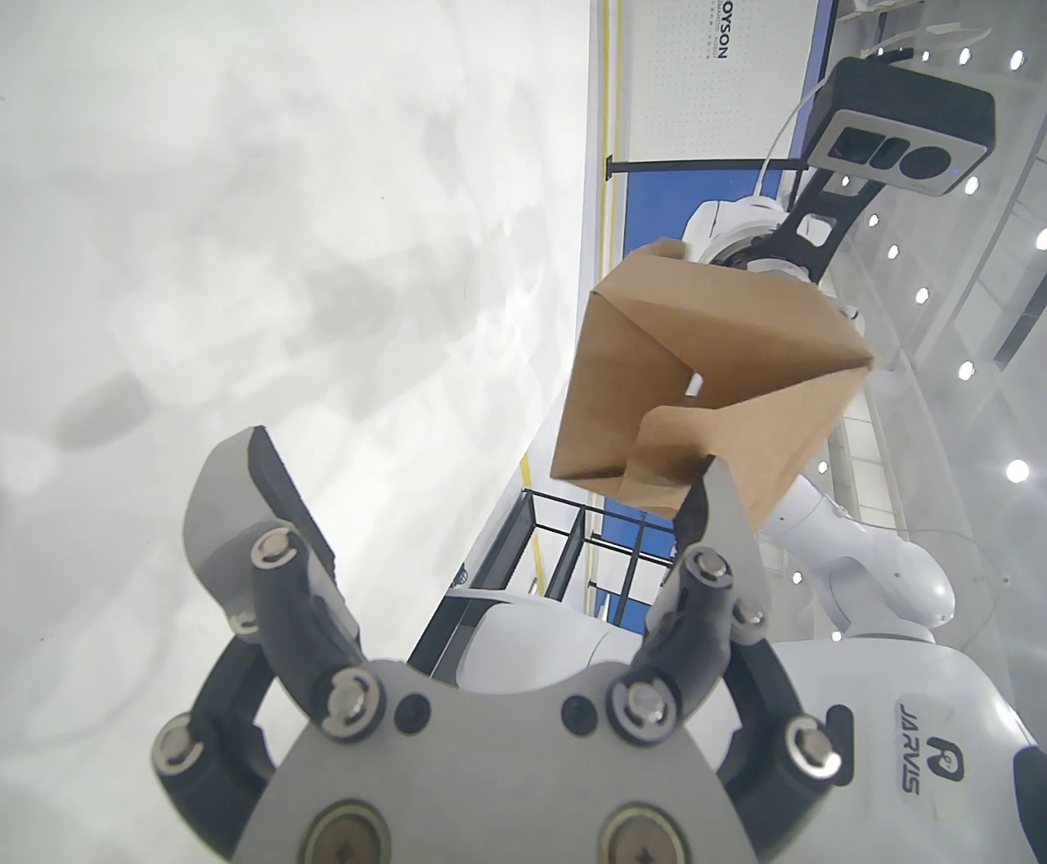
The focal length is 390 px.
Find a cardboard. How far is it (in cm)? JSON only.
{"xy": [779, 361], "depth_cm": 10.9}
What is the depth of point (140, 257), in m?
0.129
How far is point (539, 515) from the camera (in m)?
2.710
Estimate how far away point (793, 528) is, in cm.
52.9
